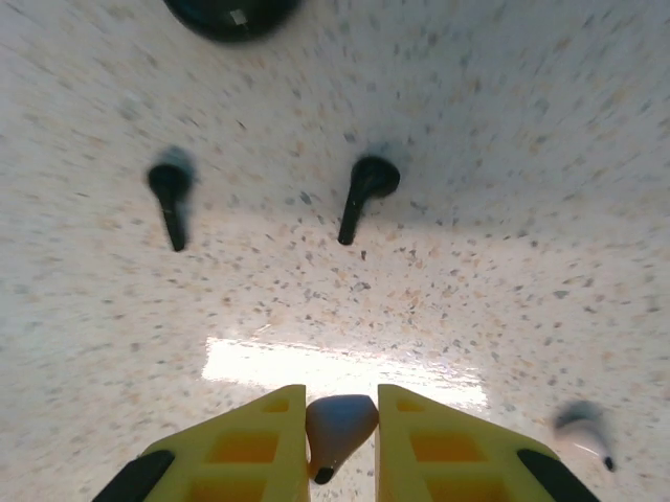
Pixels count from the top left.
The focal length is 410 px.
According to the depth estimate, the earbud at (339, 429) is 0.08 m from the camera.
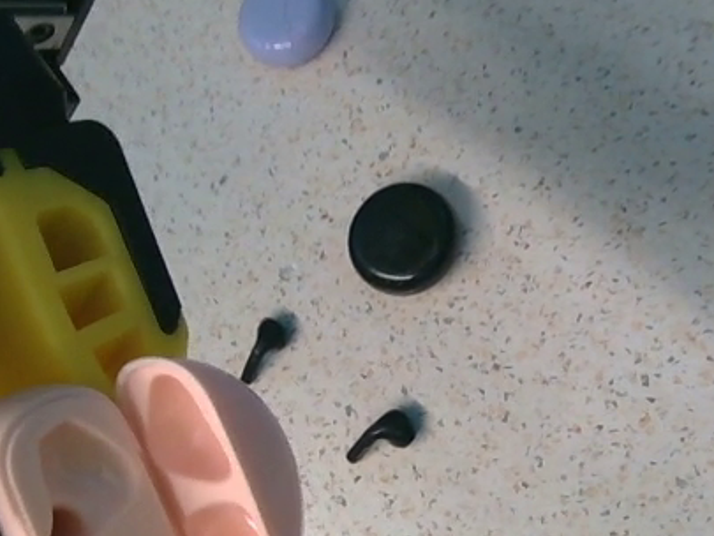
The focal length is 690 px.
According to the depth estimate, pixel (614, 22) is 0.30 m from the camera.
